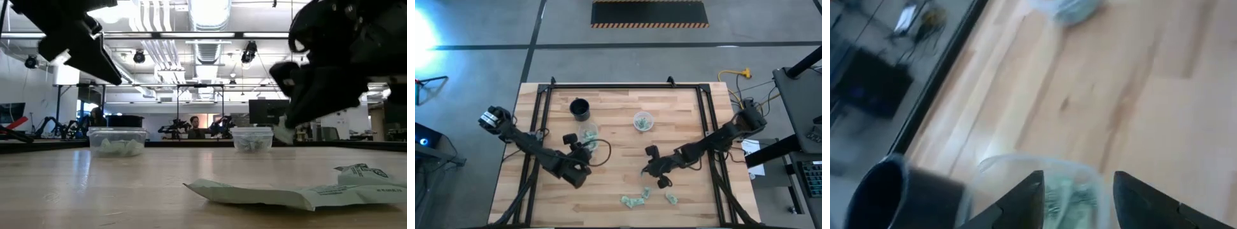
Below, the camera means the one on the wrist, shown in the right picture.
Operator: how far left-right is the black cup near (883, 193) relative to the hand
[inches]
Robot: I'd say 8.2 in to the left.
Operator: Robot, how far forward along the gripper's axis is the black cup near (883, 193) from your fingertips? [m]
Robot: 0.150 m forward.
